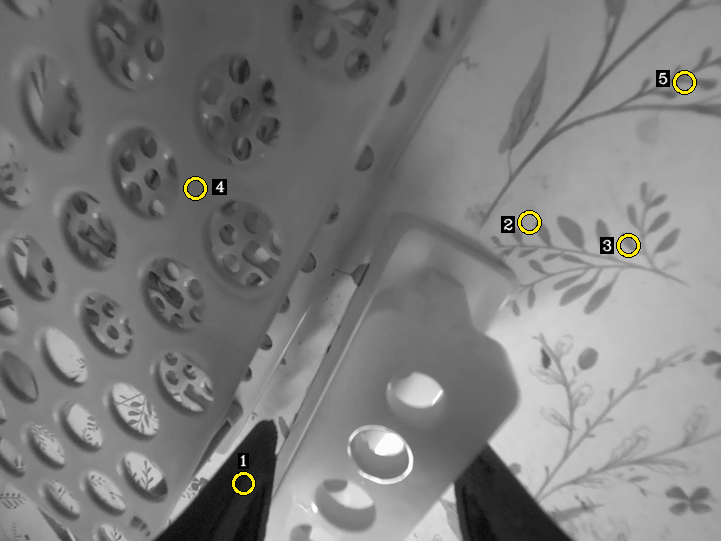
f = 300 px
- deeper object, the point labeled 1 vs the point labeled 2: point labeled 2
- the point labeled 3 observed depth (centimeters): 9.2
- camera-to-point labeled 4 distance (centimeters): 5.8
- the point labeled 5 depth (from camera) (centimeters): 7.8
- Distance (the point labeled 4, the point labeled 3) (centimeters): 11.9
